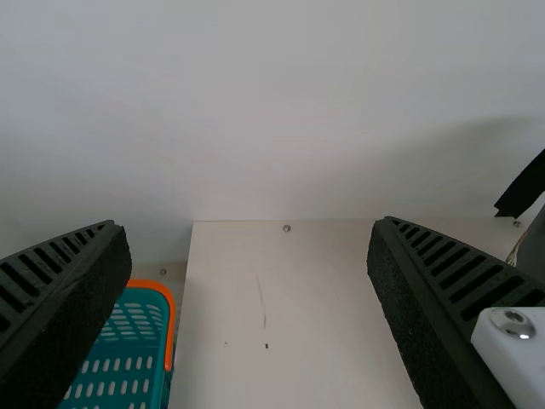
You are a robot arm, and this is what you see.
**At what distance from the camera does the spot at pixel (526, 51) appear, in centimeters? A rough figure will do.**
It's 40 centimeters away.

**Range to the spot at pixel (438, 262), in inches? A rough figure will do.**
3 inches.

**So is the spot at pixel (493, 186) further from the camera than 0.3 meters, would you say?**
Yes

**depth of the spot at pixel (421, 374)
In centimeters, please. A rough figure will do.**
I'd estimate 8 centimeters.

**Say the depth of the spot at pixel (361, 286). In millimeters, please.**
About 529 millimeters from the camera.

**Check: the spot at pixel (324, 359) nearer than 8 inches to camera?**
No

